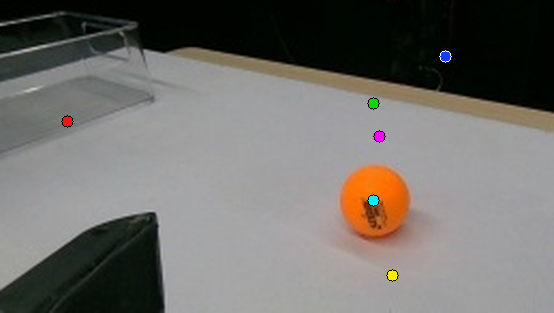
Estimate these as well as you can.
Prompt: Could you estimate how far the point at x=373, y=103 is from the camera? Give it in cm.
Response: 45.8 cm

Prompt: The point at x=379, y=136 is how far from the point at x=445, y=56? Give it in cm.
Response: 141.8 cm

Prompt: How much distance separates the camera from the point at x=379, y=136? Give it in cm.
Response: 39.1 cm

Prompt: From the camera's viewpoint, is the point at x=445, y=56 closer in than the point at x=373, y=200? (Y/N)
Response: N

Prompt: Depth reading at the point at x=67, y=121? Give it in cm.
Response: 46.0 cm

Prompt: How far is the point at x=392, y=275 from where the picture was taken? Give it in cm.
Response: 23.9 cm

